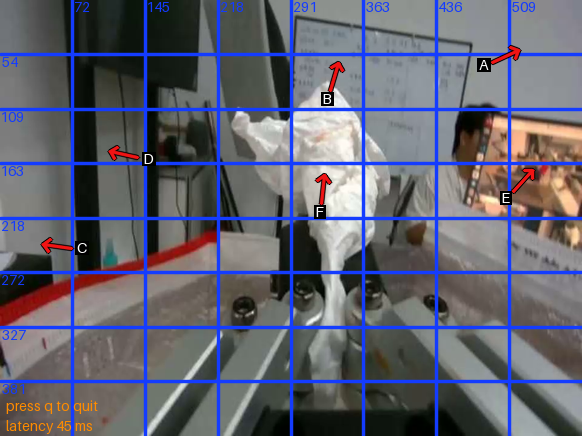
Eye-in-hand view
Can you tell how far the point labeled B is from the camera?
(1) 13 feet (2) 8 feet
(2) 8 feet
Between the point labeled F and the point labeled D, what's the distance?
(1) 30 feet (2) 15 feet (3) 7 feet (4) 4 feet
(4) 4 feet
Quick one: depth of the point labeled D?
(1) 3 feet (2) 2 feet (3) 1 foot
(1) 3 feet
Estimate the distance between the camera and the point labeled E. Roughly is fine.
3 feet.
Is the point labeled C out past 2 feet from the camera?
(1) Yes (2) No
(1) Yes
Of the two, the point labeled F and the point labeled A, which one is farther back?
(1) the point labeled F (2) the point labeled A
(2) the point labeled A
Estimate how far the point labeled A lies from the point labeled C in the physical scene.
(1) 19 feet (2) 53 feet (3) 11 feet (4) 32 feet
(3) 11 feet
